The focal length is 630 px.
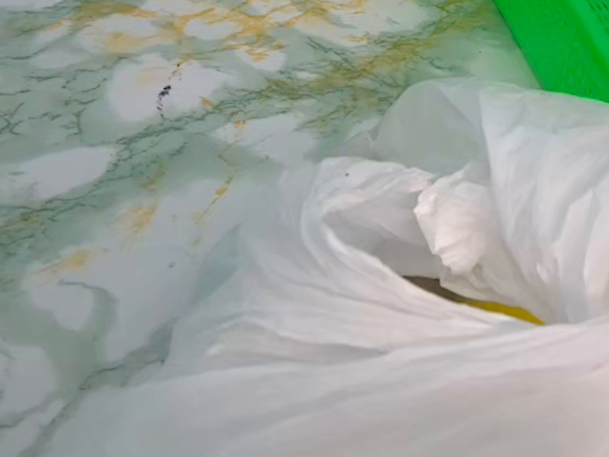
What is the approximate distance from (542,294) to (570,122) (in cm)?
5.5

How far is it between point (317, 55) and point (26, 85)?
15.1 centimetres

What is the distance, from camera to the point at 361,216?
0.199 m

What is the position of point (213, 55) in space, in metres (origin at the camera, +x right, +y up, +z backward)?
(-0.049, 0.096, -0.387)

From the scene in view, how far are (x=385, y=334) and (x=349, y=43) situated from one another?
0.881 ft

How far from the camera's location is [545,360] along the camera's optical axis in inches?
5.58

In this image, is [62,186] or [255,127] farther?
[255,127]

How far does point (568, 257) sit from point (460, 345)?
40 mm

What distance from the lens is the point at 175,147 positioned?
0.358 meters

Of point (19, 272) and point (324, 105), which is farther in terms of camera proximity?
point (324, 105)

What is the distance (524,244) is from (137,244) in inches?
8.26

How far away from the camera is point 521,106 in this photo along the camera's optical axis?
20.1 centimetres

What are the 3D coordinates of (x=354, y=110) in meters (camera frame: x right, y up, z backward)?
(0.032, 0.066, -0.380)

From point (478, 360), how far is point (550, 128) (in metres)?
0.079

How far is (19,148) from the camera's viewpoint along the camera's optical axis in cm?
35.0

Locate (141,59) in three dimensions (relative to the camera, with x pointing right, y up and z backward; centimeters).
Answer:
(-8.6, 9.1, -38.0)

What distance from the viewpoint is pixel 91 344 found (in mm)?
313

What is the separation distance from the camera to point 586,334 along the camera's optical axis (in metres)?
0.141

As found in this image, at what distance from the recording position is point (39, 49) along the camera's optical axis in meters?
0.376

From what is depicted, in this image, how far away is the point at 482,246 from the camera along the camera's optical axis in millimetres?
188

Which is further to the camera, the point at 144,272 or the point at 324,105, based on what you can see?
the point at 324,105
